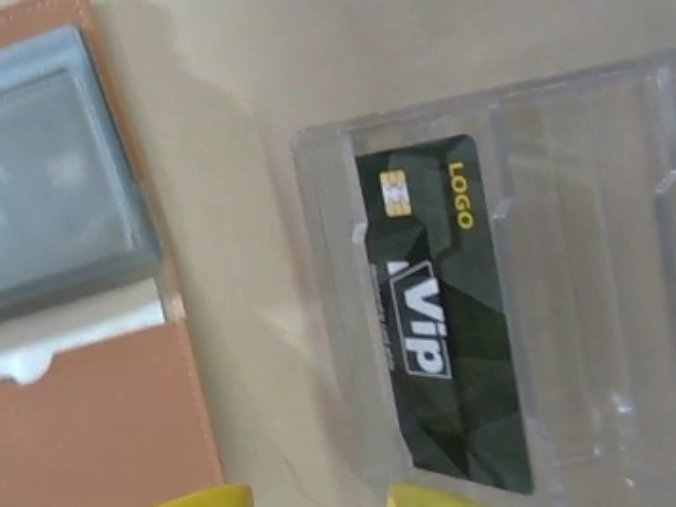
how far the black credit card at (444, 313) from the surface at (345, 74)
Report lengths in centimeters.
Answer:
approx. 7.4 cm
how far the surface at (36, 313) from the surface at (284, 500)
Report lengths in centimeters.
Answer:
approx. 9.3 cm
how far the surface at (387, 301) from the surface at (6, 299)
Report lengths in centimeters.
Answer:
approx. 11.1 cm
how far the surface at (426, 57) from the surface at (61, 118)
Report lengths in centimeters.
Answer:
approx. 10.2 cm
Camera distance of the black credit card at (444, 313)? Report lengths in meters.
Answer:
approx. 0.177 m
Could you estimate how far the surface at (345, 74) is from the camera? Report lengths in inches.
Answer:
approx. 8.1 in
